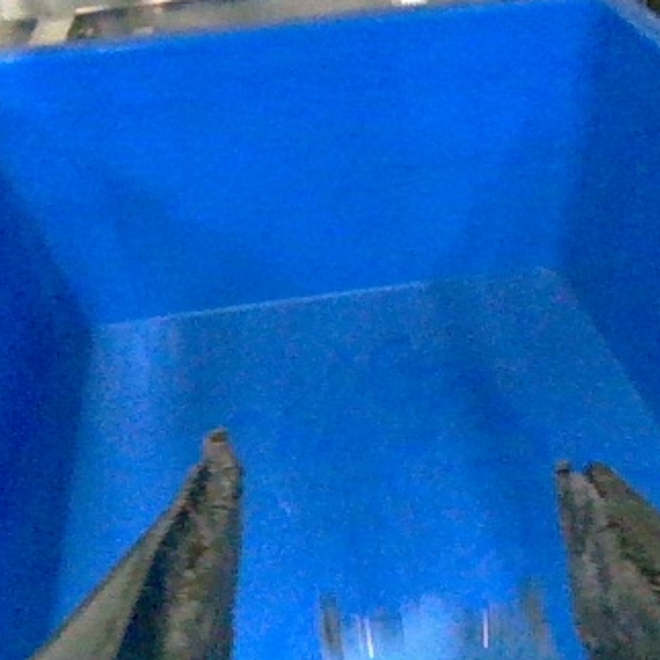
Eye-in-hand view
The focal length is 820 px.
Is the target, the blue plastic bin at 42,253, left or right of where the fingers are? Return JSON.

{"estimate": "left"}

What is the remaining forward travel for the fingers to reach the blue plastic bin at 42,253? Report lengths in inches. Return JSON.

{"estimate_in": 12.4}

